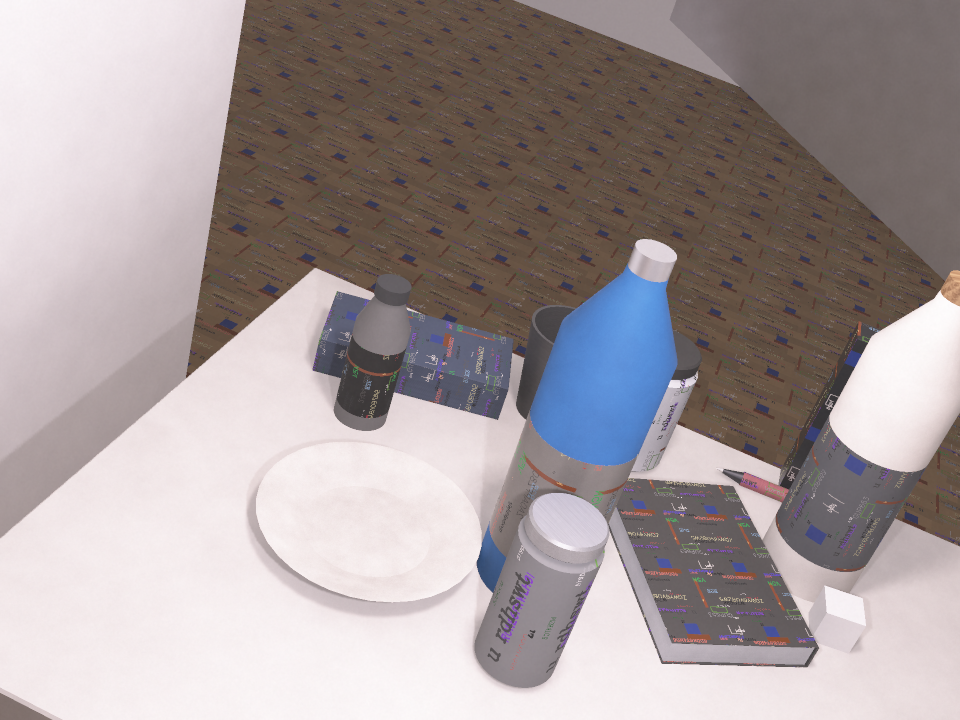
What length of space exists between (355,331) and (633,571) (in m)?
0.31

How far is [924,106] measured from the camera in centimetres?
429.8

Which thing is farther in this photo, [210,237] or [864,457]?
[210,237]

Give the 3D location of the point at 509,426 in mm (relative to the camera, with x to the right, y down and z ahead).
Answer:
(28, 64, 1140)

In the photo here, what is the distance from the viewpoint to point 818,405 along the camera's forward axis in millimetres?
1133

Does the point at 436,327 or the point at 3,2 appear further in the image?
the point at 436,327

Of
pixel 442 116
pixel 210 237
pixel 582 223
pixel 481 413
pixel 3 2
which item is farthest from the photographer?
pixel 442 116

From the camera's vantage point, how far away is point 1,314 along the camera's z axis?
39.31 inches

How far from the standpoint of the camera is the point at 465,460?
1.08 meters

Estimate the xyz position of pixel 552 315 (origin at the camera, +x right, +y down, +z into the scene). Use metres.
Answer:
(0.070, -0.043, 1.154)

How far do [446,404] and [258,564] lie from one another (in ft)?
0.95

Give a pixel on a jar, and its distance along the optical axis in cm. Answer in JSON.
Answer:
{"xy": [541, 589], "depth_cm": 81.5}

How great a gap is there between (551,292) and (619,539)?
7.710 ft

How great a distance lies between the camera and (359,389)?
3.445ft

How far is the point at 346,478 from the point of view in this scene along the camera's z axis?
100.5 centimetres

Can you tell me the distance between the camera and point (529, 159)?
407.9 centimetres

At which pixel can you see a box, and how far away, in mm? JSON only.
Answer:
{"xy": [430, 359], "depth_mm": 1128}

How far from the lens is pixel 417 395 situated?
113.4 cm

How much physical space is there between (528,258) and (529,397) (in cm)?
237.2
